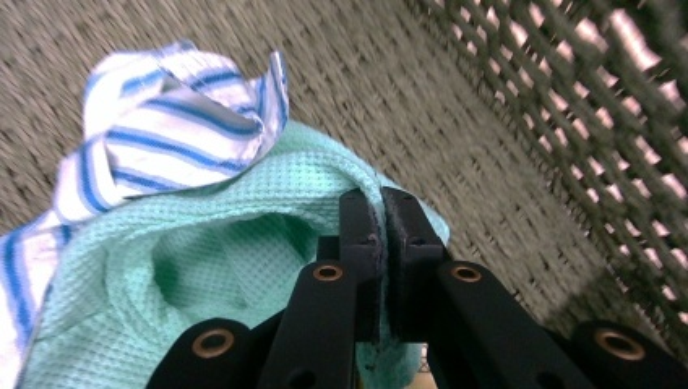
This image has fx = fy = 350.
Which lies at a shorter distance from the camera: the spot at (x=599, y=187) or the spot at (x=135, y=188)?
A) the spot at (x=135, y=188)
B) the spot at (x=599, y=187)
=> A
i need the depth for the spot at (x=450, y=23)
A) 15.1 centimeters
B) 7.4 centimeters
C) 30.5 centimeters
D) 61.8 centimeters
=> A
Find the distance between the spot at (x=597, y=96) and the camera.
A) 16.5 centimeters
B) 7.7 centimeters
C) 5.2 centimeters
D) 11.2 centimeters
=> D
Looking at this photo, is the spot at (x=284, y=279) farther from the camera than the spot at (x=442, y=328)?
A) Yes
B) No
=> A
